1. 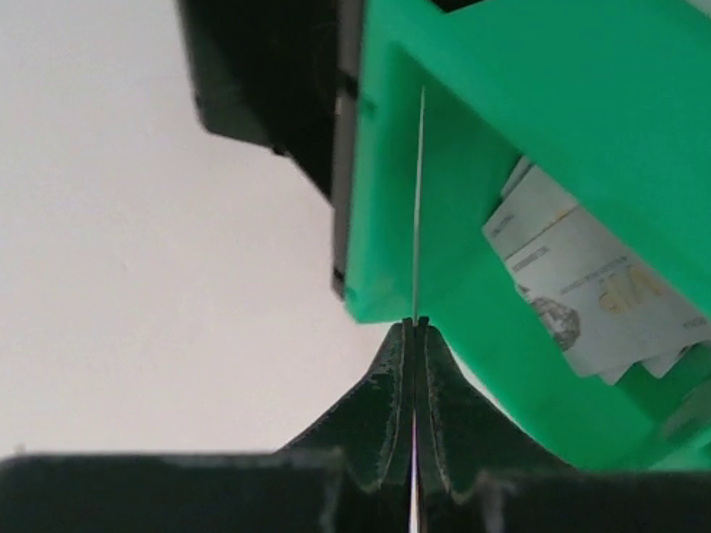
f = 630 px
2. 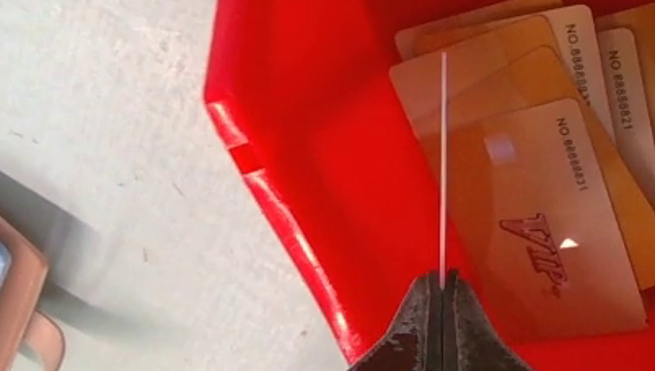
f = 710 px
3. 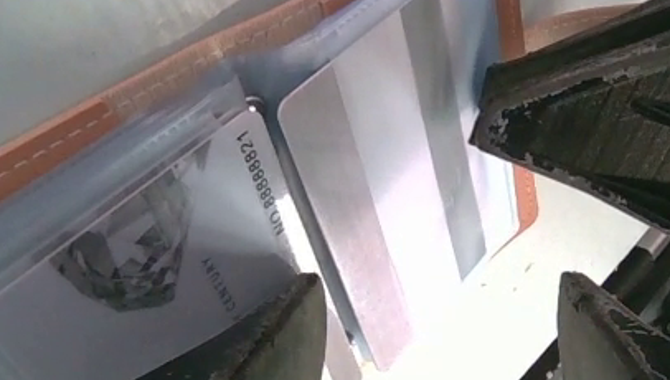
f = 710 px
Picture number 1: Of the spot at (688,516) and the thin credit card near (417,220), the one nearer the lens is the spot at (688,516).
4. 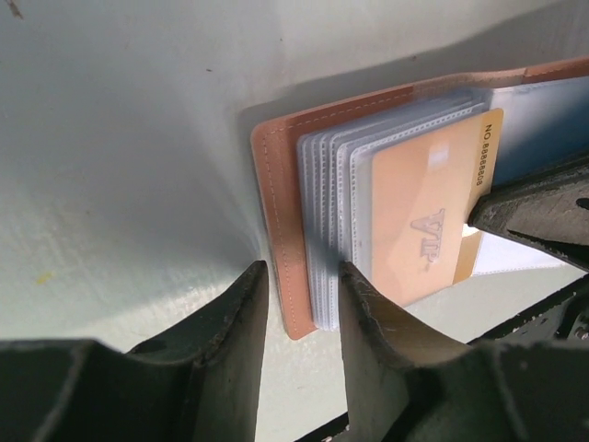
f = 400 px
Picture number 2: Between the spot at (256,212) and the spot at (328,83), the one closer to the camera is the spot at (328,83).
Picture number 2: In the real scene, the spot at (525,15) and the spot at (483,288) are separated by 3.7 in, point to point.
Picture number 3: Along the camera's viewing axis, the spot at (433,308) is 7.5 in out.
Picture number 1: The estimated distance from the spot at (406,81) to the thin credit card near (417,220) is 2.5 in.
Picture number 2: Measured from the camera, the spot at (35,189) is 12.7 in away.
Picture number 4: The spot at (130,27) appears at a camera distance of 3.8 in.
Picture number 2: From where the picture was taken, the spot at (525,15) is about 7.8 in away.
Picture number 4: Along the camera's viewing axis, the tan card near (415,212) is 5.7 in out.
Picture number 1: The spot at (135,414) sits 15.5 in from the camera.
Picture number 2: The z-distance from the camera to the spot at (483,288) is 9.4 in.
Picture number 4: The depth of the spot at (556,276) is 11.2 in.
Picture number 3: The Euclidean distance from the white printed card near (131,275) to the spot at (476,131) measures 3.2 in.
